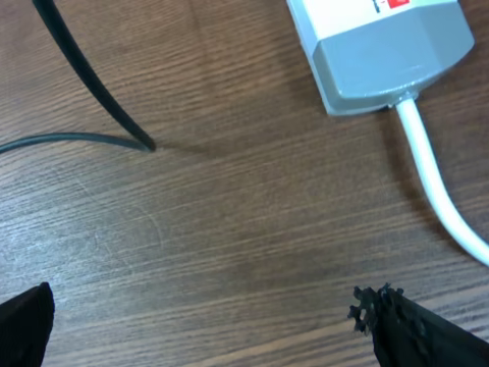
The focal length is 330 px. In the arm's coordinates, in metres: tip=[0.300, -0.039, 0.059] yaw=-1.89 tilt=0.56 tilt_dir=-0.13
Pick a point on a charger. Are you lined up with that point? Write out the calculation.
Charger: pixel (382, 45)
Going straight down, the gripper lands at: (229, 270)
Offset right in the picture ≈ 0.069 m
Offset up in the picture ≈ 0.103 m
Picture right, in the arm's axes = (cos(yaw), sin(yaw)) = (cos(-1.89), sin(-1.89)) = (-0.314, -0.949)
Picture up, in the arm's axes = (-sin(yaw), cos(yaw)) = (0.949, -0.314)
Move = offset right × picture right + offset up × picture up = 0.069 × (-0.314, -0.949) + 0.103 × (0.949, -0.314) = (0.076, -0.098) m
New position = tip + move = (0.300, -0.039) + (0.076, -0.098) = (0.376, -0.137) m
Distance to move = √(0.076² + (-0.098)²) = 0.124 m
Lined up (within 0.02 m)? 0.124 ≥ 0.02, so no
